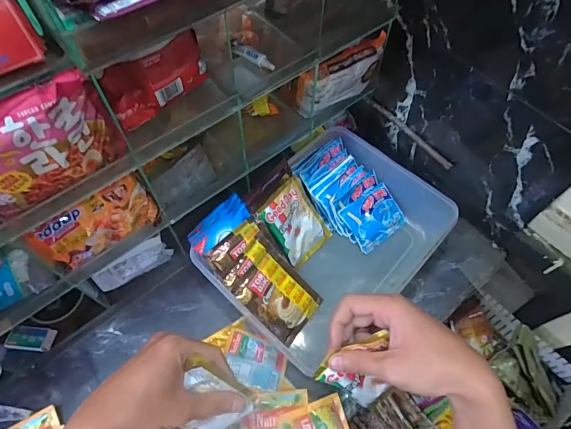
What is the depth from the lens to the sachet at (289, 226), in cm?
58.1
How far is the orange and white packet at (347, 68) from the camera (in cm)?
55.9
